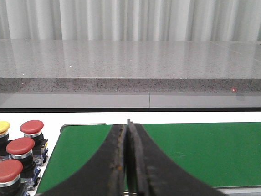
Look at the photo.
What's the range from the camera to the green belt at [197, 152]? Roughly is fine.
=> 33 centimeters
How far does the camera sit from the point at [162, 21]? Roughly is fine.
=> 110 centimeters
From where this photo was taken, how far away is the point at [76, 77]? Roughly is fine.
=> 55 centimeters
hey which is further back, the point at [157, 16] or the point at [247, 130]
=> The point at [157, 16]
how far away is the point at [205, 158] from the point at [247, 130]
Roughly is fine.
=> 12 centimeters
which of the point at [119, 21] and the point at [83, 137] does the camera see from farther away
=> The point at [119, 21]
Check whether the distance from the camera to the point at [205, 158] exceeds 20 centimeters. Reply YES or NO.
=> YES
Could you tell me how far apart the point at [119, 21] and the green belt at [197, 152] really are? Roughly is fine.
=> 89 centimeters
